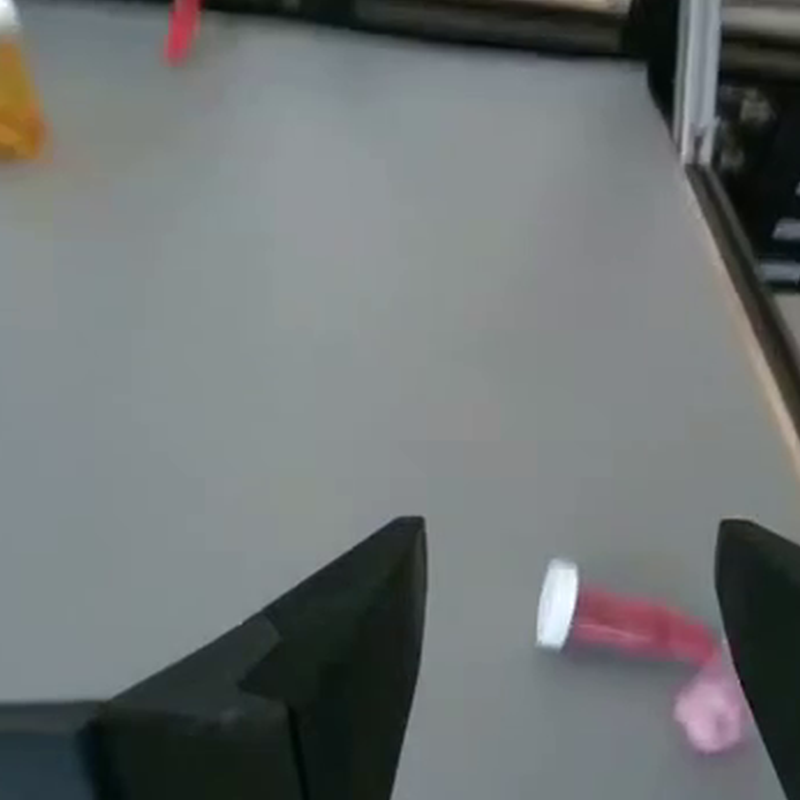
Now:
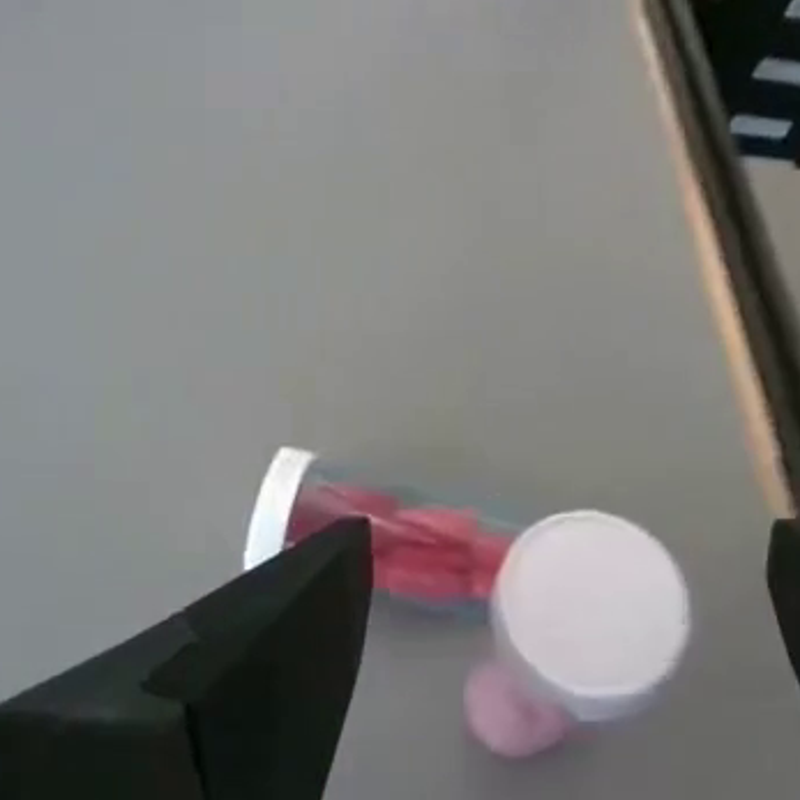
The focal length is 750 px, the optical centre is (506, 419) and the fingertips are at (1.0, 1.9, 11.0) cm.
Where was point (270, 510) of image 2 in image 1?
[557, 610]
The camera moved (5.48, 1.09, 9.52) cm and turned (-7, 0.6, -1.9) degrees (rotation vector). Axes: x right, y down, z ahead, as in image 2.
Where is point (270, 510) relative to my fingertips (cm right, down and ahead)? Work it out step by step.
In image 1: (557, 610)
Lens distortion: small
Without the rotation = (557, 610) rotated by (7, -0.6, 1.9) degrees = (543, 516)
Parallax in x = 543 − 270 = 273 px
Pixels from centre = 543 − 506 = 37 px
Depth = (focal length × move right − pixels from centre × move ahead) / parallax = (750 × 5.48 − 37 × 9.52) / 273 = (4110 − 352.24) / 273 = 3757.76 / 273 = 13.8 cm
Right of the camera = (x − centre x) × depth / focal length = (270 − 506) × 13.8 / 750 = -4.3 cm
Down from the camera = (y − centre y) × depth / focal length = (510 − 419) × 13.8 / 750 = 1.7 cm
From the fingertips = (right, down, depth) − fingertips = (-4.3, 1.7, 13.8) − (1.0, 1.9, 11.0) = (-5.3, -0.2, 2.8) cm
Between the fingers? no
